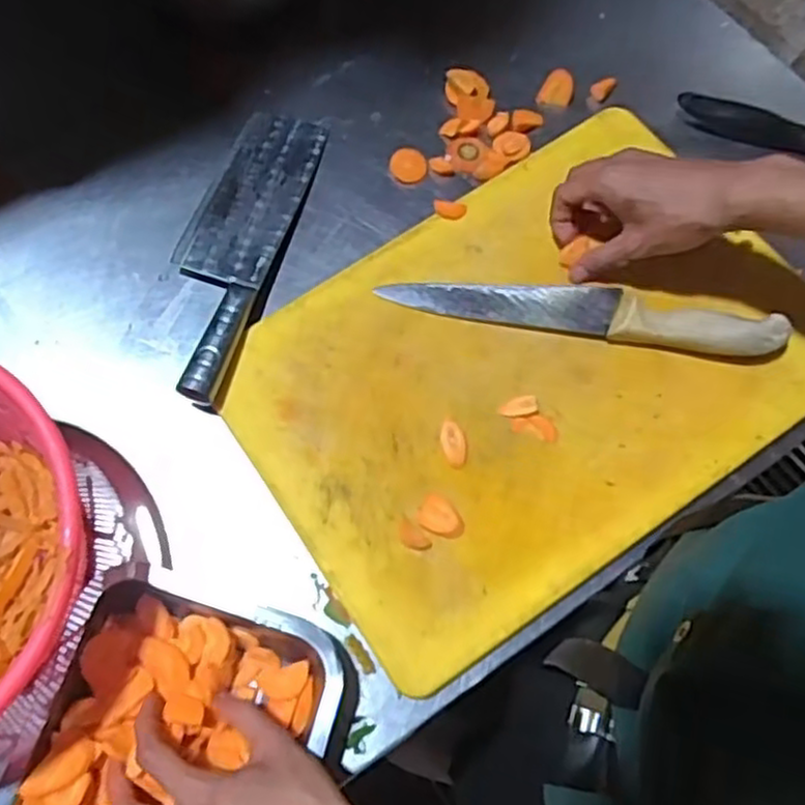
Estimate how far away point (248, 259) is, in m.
0.602
